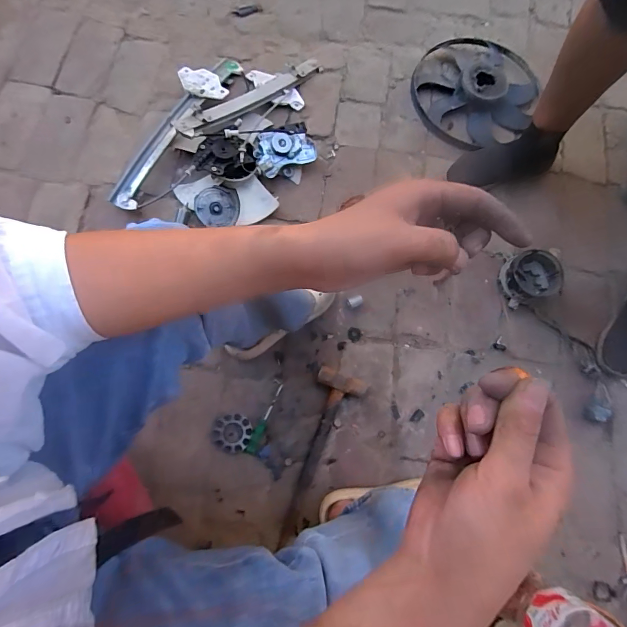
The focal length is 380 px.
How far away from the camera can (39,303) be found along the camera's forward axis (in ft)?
0.892

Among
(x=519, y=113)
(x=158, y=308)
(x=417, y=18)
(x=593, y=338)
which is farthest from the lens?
(x=417, y=18)

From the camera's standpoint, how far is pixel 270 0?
1053 millimetres

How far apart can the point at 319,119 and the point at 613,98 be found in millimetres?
788

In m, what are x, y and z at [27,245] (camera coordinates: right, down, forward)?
(-0.215, -0.051, 0.284)

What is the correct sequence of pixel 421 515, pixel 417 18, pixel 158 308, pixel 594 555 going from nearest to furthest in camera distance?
1. pixel 421 515
2. pixel 158 308
3. pixel 594 555
4. pixel 417 18

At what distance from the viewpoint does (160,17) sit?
1.044 metres

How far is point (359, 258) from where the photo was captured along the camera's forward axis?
0.240 m

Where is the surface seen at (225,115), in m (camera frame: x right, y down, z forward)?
(-0.205, -0.459, 0.878)

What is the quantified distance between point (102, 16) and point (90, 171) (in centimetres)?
48.4

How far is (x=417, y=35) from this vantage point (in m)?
1.013

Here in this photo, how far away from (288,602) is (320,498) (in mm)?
434

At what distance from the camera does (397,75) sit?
994 mm

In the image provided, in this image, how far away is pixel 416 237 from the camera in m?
0.227

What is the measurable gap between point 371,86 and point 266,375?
0.785 m

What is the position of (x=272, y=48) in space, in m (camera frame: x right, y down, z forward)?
(-0.110, -0.719, 1.027)

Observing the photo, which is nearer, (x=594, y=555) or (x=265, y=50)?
(x=594, y=555)

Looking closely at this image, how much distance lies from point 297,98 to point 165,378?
0.827m

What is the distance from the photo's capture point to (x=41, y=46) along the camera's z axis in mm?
998

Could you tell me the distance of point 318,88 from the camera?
38.38 inches

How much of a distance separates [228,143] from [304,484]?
75.2 centimetres

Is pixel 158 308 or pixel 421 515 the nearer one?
pixel 421 515

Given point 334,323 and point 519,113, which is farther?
point 519,113
